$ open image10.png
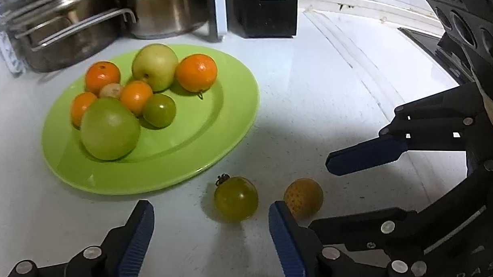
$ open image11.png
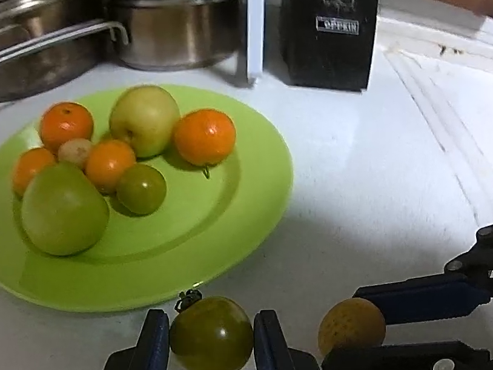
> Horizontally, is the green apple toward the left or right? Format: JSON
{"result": "left"}
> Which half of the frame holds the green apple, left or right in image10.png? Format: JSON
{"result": "left"}
